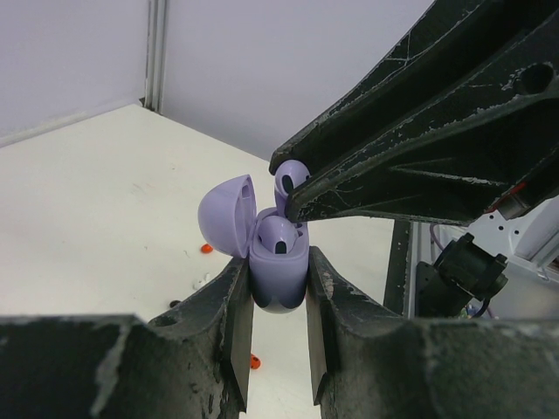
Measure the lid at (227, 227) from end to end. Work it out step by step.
True size ≈ 2.7 cm
Edges: (227, 181), (227, 254)
Size in the image = 254 - 181 = 73 px
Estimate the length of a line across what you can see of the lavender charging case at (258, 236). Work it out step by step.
True size ≈ 3.6 cm
Edges: (203, 236), (307, 236)
Size in the image = 307 - 203 = 104 px
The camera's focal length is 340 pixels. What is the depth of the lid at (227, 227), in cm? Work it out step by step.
Depth = focal length · true size / size in the image = 340 · 2.7 / 73 = 12.6 cm
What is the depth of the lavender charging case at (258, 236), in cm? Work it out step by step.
Depth = focal length · true size / size in the image = 340 · 3.6 / 104 = 11.8 cm
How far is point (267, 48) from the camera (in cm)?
75.3
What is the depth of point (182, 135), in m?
0.794
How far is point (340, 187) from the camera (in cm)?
11.4
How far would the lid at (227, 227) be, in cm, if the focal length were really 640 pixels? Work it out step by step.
Depth = focal length · true size / size in the image = 640 · 2.7 / 73 = 23.7 cm
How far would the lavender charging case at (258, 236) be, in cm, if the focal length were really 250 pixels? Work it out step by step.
Depth = focal length · true size / size in the image = 250 · 3.6 / 104 = 8.7 cm
